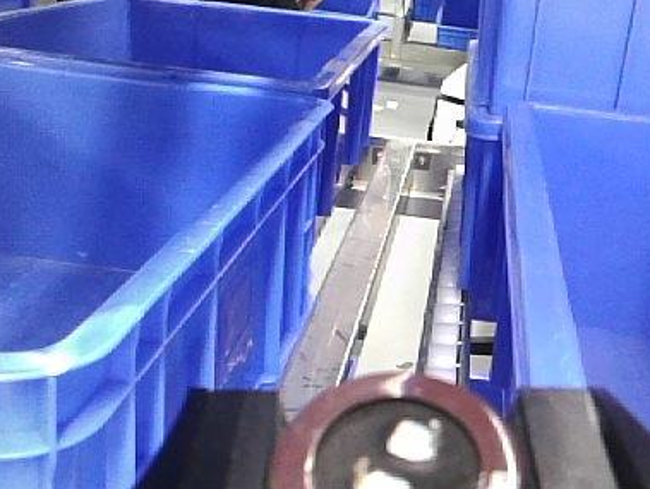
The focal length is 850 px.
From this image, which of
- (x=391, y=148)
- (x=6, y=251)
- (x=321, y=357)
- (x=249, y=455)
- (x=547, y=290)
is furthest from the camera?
(x=391, y=148)

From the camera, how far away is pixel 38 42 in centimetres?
83.8

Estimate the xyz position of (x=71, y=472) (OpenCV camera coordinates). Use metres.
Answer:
(-0.075, 0.068, 0.266)

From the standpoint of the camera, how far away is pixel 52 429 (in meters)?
0.250

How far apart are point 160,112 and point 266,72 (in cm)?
41.4

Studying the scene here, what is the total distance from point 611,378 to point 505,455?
19.91 inches

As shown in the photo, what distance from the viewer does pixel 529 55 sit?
1.906ft

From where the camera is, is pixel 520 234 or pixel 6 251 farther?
pixel 6 251

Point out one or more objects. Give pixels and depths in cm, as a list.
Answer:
- roller track (439,301): 68.5 cm
- capacitor (397,488): 9.1 cm

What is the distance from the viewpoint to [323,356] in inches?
21.37

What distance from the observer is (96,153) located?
0.645m

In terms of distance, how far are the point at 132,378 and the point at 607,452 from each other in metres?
0.214

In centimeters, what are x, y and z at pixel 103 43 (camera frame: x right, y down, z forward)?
(-24.7, -22.6, 97.8)

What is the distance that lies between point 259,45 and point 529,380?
0.821 metres

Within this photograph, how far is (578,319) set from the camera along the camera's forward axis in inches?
24.33

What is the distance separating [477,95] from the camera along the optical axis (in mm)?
636

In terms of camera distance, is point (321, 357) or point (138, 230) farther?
point (138, 230)

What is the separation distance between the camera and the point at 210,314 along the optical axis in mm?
371
